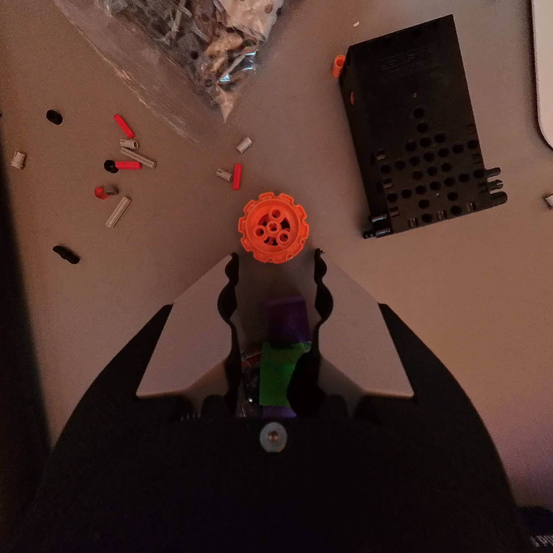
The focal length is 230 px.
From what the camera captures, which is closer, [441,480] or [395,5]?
[441,480]

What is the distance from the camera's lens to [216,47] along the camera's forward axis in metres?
0.14

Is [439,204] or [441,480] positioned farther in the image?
[439,204]

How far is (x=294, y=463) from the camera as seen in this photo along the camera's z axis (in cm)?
4.6

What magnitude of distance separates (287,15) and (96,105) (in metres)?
0.14

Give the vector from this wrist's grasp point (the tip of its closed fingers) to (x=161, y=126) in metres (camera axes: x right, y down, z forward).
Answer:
(-0.077, -0.085, 0.003)

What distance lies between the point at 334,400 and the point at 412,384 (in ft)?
0.08

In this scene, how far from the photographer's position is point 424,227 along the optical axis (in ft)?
0.50

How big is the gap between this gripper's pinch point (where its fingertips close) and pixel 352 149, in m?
0.09

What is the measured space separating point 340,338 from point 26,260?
0.709ft

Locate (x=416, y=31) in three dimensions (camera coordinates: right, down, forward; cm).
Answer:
(7.5, -13.1, 12.4)

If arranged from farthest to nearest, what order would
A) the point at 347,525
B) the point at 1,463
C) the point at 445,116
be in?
the point at 1,463 → the point at 445,116 → the point at 347,525

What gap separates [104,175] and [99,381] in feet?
0.50

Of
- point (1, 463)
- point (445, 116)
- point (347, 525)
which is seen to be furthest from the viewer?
point (1, 463)

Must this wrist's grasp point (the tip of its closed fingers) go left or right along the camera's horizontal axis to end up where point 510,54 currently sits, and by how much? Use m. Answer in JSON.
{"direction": "right", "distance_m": 0.146}

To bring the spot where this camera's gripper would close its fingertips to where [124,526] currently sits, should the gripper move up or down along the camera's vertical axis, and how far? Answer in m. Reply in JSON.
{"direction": "down", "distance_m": 0.056}

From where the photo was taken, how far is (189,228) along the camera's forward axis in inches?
6.26

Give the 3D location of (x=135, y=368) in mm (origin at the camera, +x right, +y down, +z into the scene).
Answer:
(-41, 27, 67)

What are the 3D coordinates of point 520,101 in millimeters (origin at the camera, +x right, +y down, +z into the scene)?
(154, -111, 147)

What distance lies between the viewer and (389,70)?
126mm

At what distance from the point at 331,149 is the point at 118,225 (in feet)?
0.50

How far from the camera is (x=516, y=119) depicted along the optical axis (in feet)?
0.48

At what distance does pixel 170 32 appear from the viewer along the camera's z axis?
0.15 m

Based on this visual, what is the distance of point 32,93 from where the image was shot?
15.5 centimetres

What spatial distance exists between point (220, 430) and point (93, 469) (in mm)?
26

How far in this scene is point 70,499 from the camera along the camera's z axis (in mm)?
44

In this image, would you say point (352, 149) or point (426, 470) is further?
point (352, 149)
